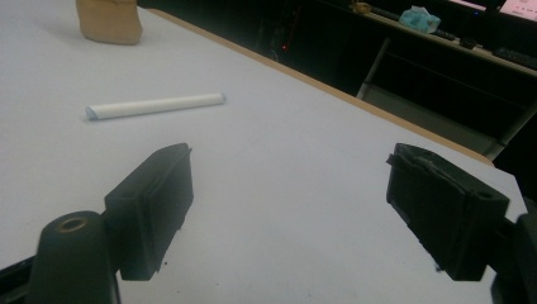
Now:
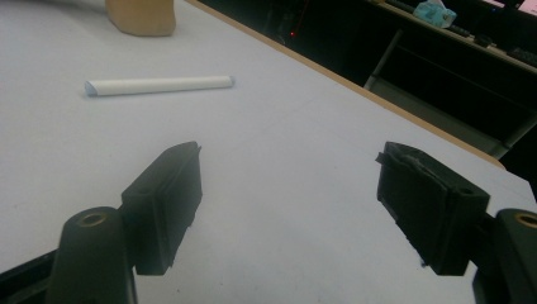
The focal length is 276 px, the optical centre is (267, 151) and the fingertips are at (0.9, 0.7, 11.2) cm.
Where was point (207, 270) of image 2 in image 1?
[198, 274]
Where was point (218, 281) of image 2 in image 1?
[210, 287]
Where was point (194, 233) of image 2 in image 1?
[186, 240]
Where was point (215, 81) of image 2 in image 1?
[208, 99]
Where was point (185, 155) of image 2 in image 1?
[174, 156]
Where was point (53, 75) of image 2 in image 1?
[56, 102]
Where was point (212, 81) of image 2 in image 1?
[204, 99]
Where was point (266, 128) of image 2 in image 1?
[258, 140]
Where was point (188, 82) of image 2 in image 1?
[181, 102]
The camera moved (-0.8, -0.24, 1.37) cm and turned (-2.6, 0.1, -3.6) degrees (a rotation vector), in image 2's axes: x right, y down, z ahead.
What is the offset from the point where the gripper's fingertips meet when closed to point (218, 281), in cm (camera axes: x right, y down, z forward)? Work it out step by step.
In image 1: (210, 287)
Lens distortion: small, but the shift is too small to rely on once the turn is undone
Depth ≈ 14.7 cm
Right of the camera = (x - centre x) × depth / focal length = (218 - 267) × 14.7 / 276 = -2.6 cm
Down from the camera = (y - centre y) × depth / focal length = (281 - 151) × 14.7 / 276 = 6.9 cm
From the fingertips = (right, down, depth) - fingertips = (-2.6, 6.9, 14.7) - (0.9, 0.7, 11.2) = (-3.5, 6.2, 3.5) cm
Would closing now pinch that exact spot? no
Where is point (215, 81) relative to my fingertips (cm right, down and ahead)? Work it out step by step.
In image 1: (208, 99)
Lens distortion: small
Without the rotation = (208, 99) rotated by (2.6, -0.1, 3.6) degrees = (211, 82)
Parallax in x = 211 - 215 = -4 px, too small to triangulate
Depth ≈ 29.8 cm
Right of the camera = (x - centre x) × depth / focal length = (215 - 267) × 29.8 / 276 = -5.6 cm
Down from the camera = (y - centre y) × depth / focal length = (81 - 151) × 29.8 / 276 = -7.6 cm
From the fingertips = (right, down, depth) - fingertips = (-5.6, -7.6, 29.8) - (0.9, 0.7, 11.2) = (-6.5, -8.3, 18.6) cm
Would closing now pinch that exact spot? no
